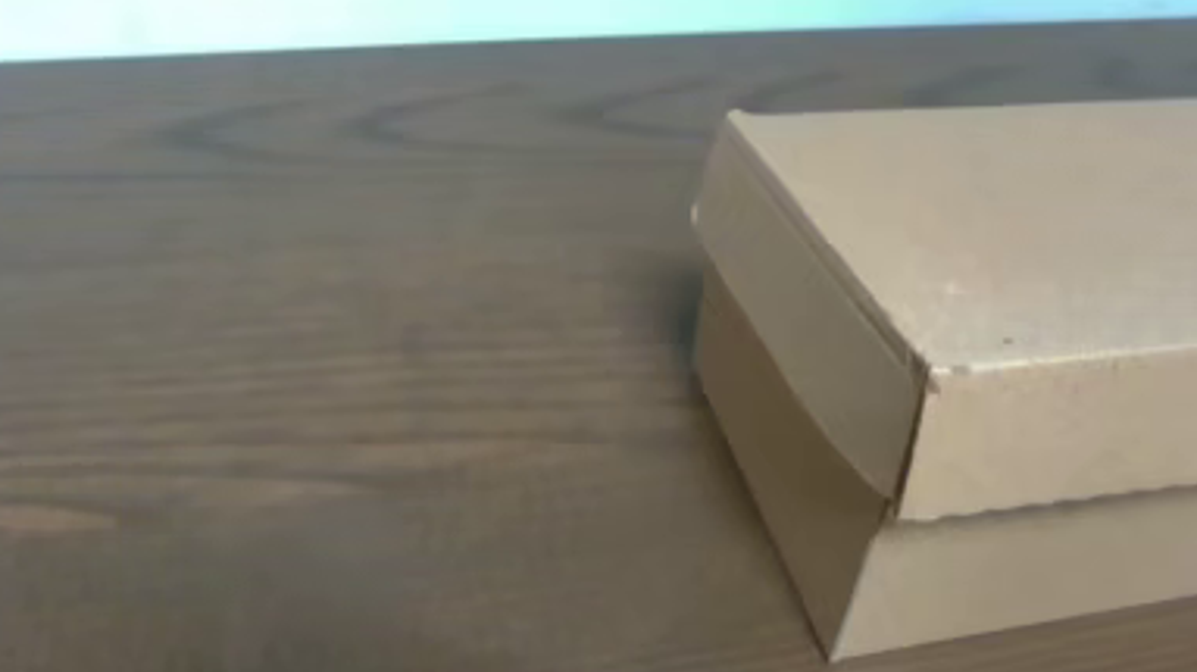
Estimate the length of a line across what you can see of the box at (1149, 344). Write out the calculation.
True span ≈ 15.7 cm
Edge pixels: (1142, 104), (1158, 597)
Span in the image = √((1158 − 1142)² + (597 − 104)²) = 493 px
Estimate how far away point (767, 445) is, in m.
0.31
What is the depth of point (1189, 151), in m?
0.31
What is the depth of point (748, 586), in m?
0.30
